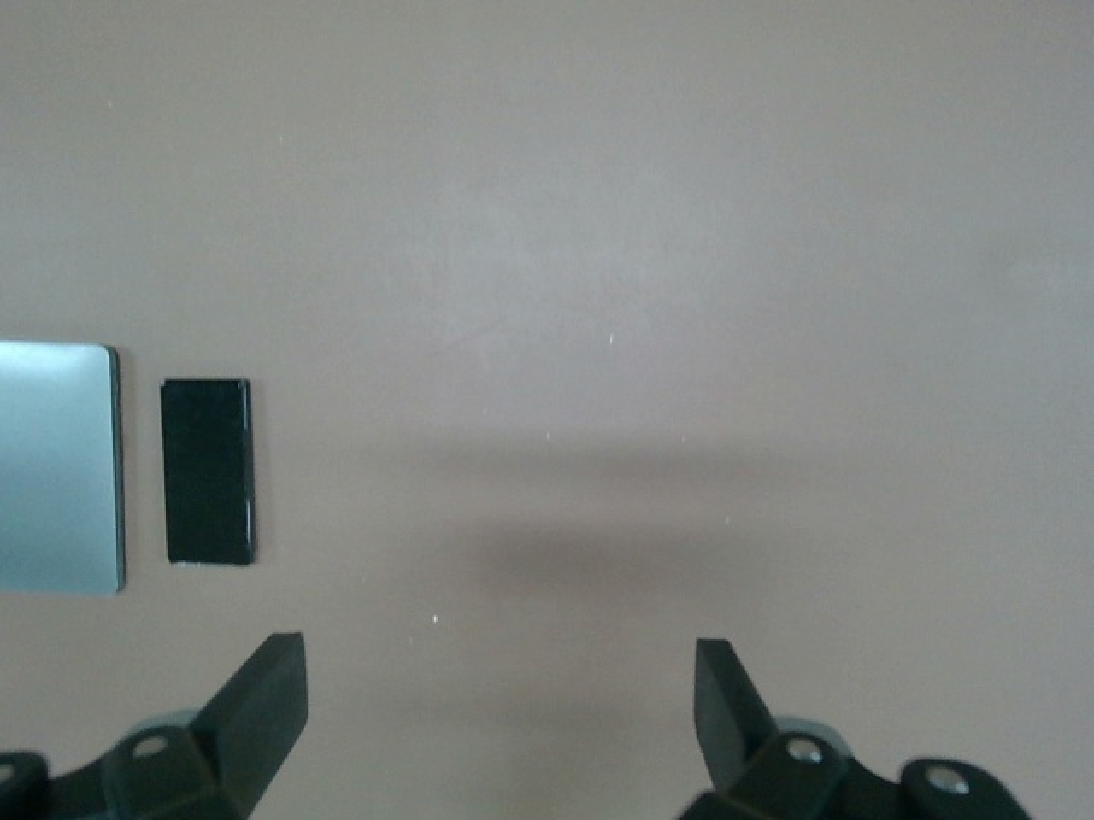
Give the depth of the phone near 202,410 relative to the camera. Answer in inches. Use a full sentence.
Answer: The estimated depth of the phone near 202,410 from the camera is 21.3in.
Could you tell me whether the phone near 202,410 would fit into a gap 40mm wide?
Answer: no
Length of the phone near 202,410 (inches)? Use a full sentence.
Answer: The maximum extent of the phone near 202,410 is roughly 6.1in.
